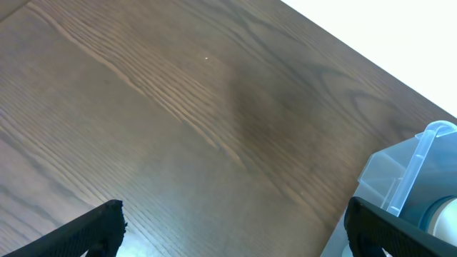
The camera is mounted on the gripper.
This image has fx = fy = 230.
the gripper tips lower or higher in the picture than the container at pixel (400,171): lower
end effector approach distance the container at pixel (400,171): 18.8 cm
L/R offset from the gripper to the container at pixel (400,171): right: 23.5 cm
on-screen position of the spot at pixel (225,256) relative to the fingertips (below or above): below
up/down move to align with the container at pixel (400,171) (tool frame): down: 12.0 cm
